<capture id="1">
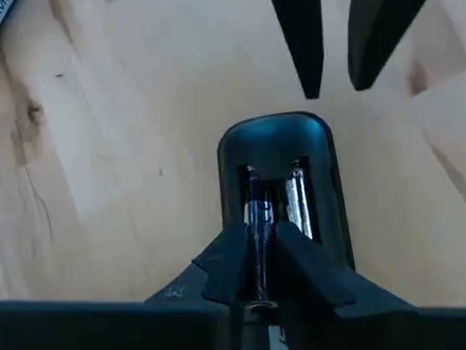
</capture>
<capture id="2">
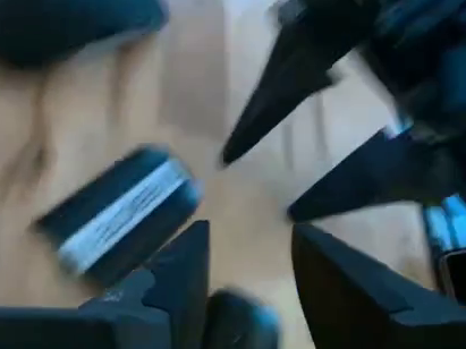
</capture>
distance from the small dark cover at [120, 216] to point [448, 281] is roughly 9.5 in
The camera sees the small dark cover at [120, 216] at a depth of 5.7 in.
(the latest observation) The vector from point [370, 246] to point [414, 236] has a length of 2.4 in.
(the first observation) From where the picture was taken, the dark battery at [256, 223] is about 4.0 in away.
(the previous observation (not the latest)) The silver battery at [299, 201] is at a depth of 4.2 in.
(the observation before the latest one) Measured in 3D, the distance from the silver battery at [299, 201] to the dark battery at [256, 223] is 0.6 in.
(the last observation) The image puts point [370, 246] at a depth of 10.2 in.
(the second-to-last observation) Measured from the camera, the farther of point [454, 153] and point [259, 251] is point [454, 153].
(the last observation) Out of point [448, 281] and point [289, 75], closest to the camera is point [289, 75].
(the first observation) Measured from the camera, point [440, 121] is 4.7 in away.
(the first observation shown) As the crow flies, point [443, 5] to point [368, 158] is 2.6 in.
